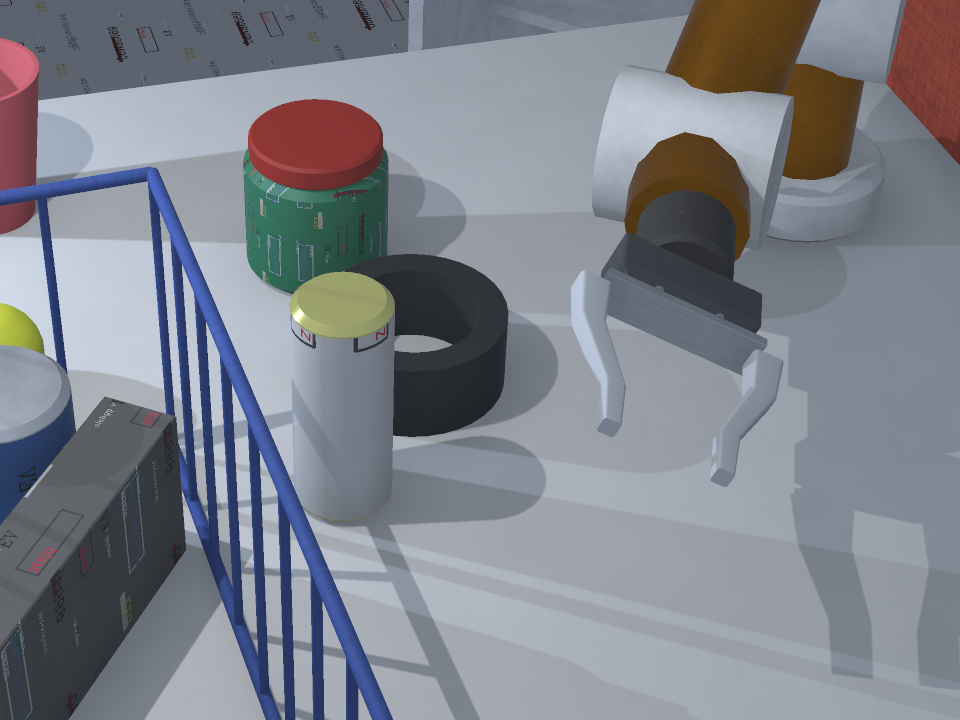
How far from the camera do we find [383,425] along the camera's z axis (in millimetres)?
1033

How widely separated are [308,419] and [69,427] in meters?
0.122

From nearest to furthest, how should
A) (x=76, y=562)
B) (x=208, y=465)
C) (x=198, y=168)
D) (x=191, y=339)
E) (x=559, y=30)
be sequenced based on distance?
(x=76, y=562)
(x=208, y=465)
(x=191, y=339)
(x=198, y=168)
(x=559, y=30)

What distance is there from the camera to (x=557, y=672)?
0.990 meters

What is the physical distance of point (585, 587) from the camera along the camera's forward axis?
1036 millimetres

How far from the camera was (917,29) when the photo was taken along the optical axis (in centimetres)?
138.5

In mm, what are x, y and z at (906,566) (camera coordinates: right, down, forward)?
(227, 110, 1058)

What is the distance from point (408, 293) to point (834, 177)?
30.2 cm

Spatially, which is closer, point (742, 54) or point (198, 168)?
point (742, 54)

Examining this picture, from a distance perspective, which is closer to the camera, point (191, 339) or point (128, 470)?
point (128, 470)

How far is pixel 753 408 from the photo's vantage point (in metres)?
0.961

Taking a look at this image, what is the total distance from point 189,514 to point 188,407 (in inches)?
2.93

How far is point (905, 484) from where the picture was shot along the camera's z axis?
3.634 ft

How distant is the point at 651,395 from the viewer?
1159 mm

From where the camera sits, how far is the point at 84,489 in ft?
3.089

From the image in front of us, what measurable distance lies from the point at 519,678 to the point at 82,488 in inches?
9.20

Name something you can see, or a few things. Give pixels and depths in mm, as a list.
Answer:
- can (342, 395): 1005 mm

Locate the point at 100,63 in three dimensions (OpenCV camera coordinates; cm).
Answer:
(-51.8, -40.5, 271.2)
